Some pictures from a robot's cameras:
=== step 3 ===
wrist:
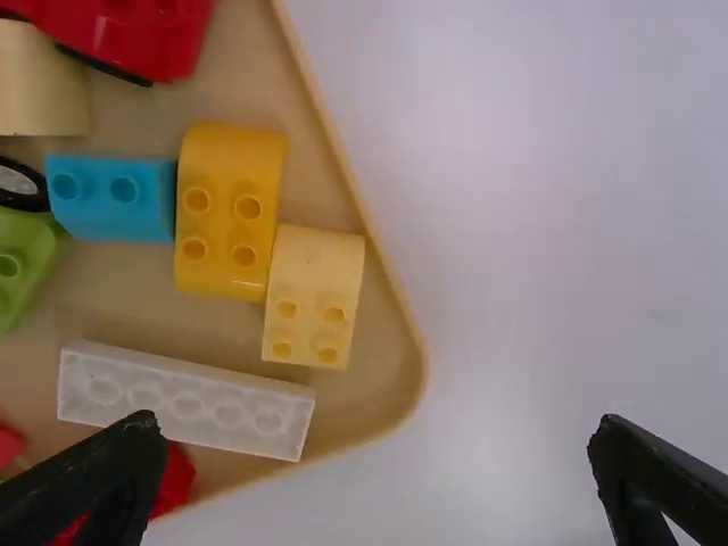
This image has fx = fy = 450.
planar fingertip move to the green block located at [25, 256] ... Left by 115 mm; up by 15 mm.
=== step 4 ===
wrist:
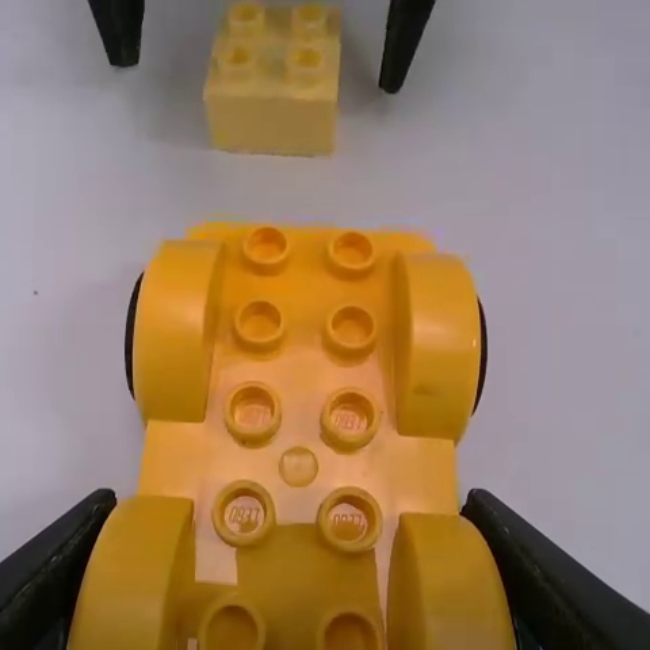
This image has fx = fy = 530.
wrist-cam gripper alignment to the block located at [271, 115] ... Left by 3 mm; up by 63 mm.
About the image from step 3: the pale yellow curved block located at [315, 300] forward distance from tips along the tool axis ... 65 mm.
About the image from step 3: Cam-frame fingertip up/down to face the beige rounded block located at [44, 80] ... Up.
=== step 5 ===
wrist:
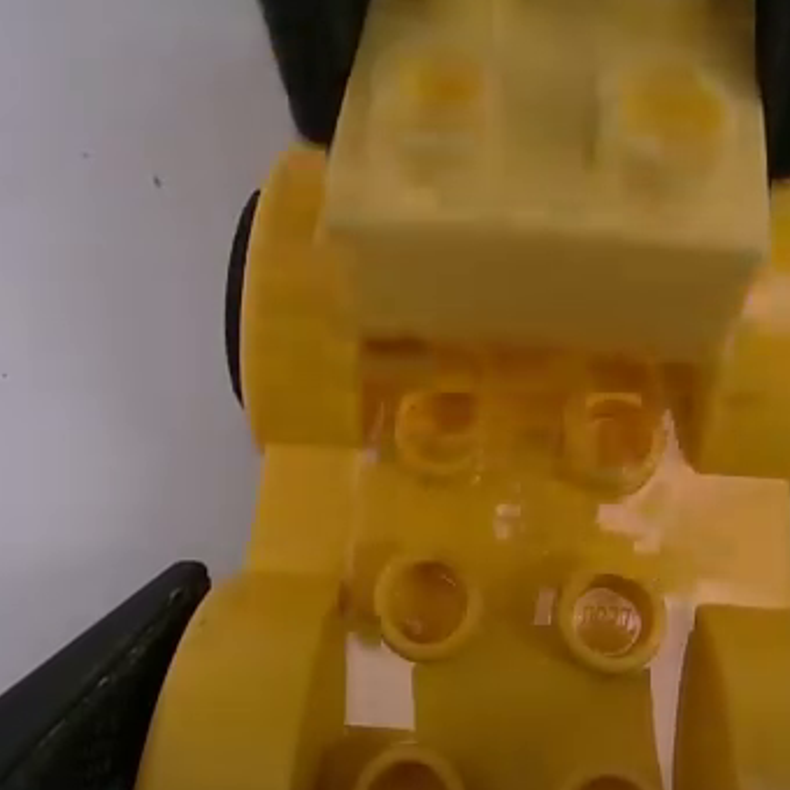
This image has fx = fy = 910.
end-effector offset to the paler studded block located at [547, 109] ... Right by 4 mm; up by 54 mm; forward by 0 mm.
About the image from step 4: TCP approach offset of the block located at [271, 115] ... 68 mm.
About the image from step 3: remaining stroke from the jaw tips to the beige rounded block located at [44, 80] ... 78 mm.
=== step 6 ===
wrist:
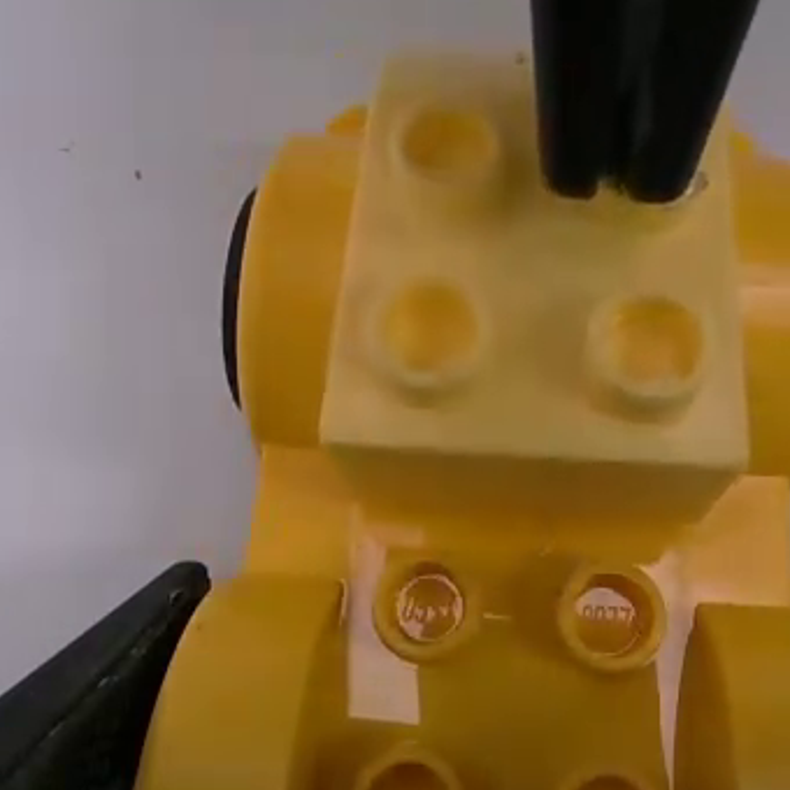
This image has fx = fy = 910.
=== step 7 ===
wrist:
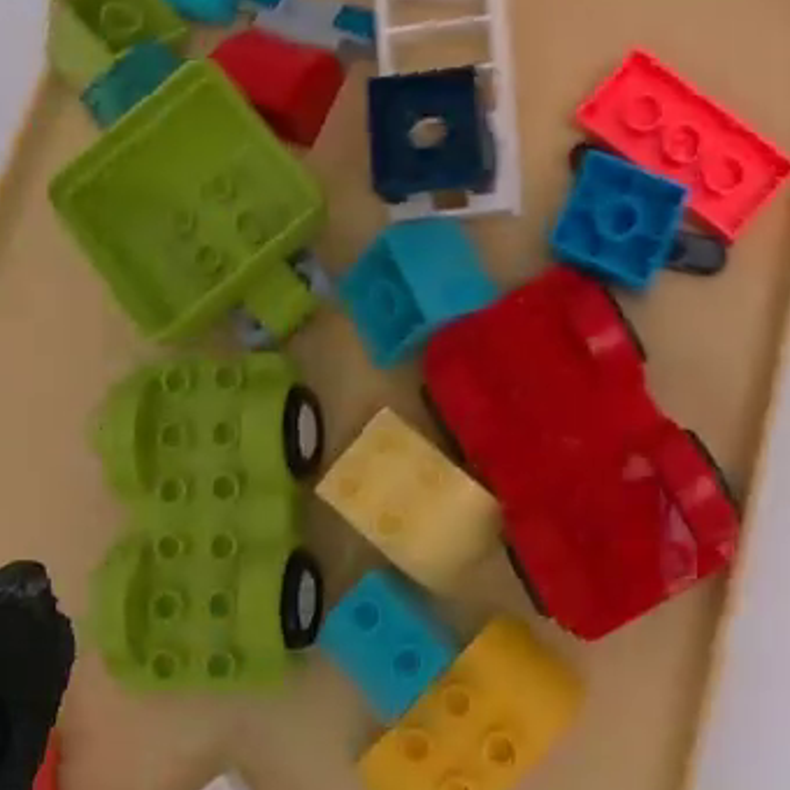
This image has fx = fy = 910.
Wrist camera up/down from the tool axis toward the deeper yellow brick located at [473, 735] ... Down.
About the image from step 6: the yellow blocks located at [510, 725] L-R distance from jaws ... Right by 1 mm.
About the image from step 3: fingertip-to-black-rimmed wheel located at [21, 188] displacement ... Left by 117 mm; up by 35 mm; forward by 74 mm.
